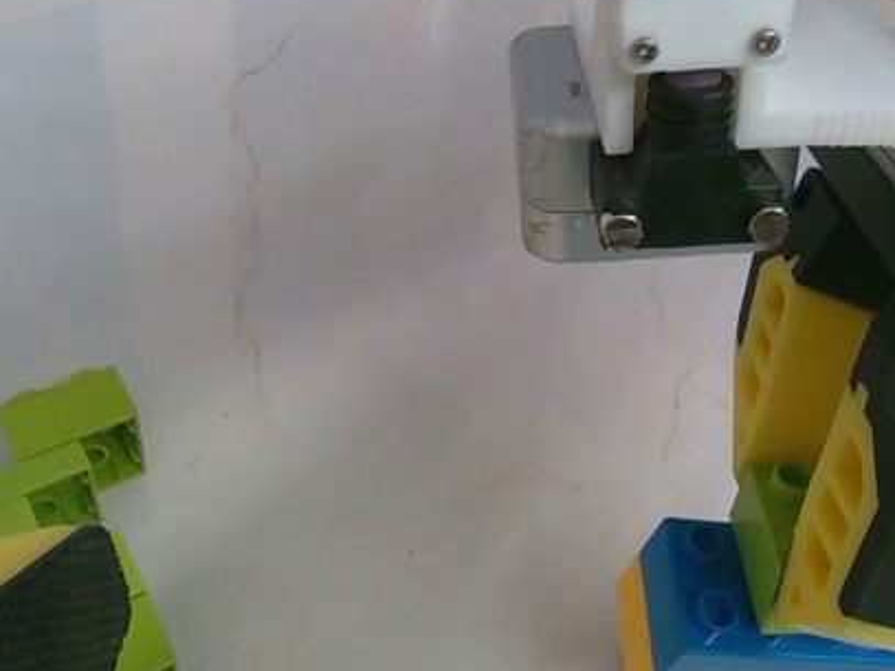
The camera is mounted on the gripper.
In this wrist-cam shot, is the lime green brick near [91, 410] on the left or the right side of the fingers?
left
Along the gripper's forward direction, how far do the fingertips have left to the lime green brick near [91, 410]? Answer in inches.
4.9 inches
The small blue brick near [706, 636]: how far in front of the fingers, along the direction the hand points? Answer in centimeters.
6.1 centimeters
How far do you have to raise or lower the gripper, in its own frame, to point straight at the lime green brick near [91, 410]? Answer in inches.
2.8 inches down
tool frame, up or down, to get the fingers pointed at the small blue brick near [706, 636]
down
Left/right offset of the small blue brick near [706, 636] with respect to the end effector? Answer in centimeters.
3.6 centimeters right
